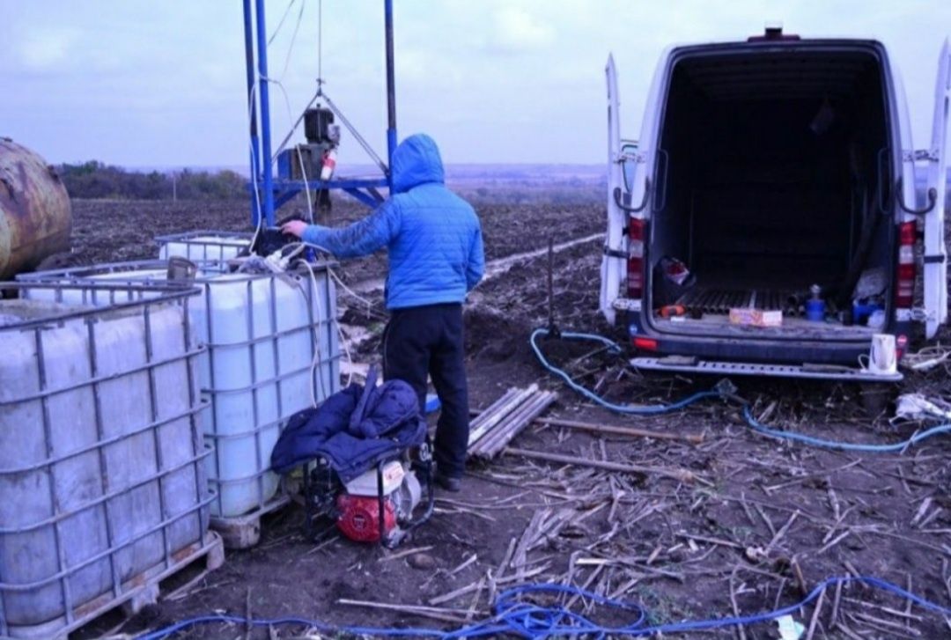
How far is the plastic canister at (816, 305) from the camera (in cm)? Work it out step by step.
Opposite edges: (815, 283), (815, 321)
Real size: about 32.0 cm
Size in pixels = 321 - 283 = 38 px
Focal length: about 890 px
Distance from the camera = focal length * real size / size in pixels = 890 * 32.0 / 38 = 749.5 cm
